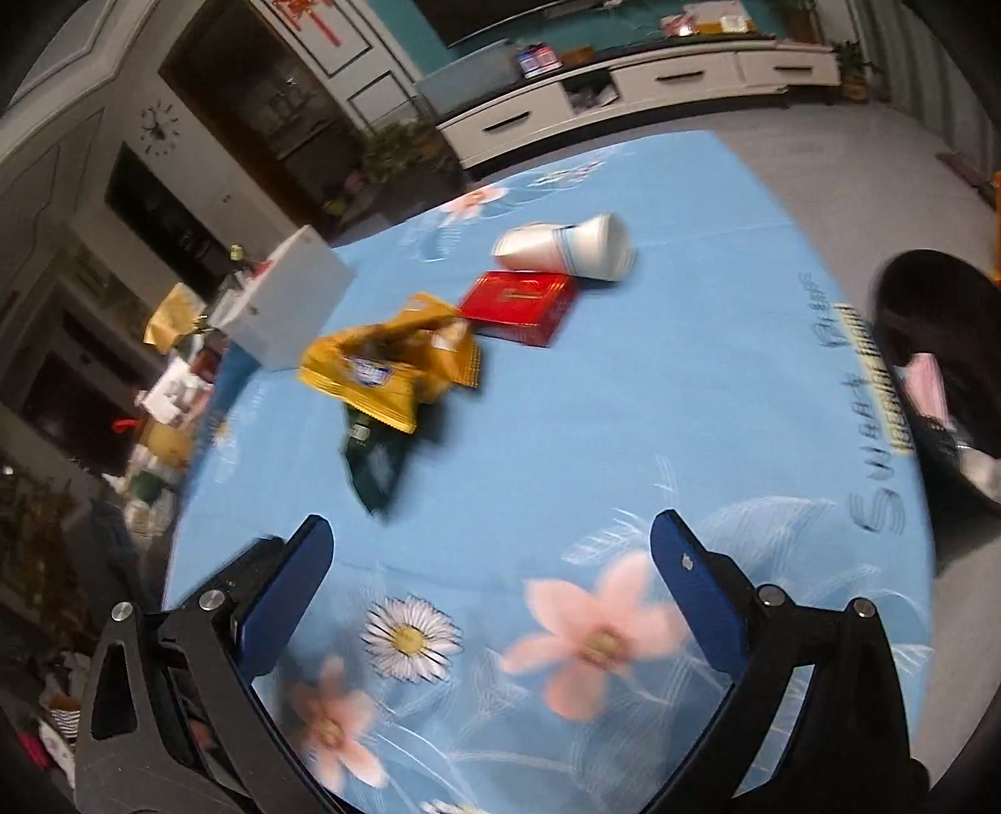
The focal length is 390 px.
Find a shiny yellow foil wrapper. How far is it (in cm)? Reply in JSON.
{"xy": [387, 369], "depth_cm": 24.2}
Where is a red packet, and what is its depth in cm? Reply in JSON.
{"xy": [519, 306], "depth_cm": 27.6}
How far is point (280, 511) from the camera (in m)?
0.326
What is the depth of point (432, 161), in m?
1.563
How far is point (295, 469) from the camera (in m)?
0.349
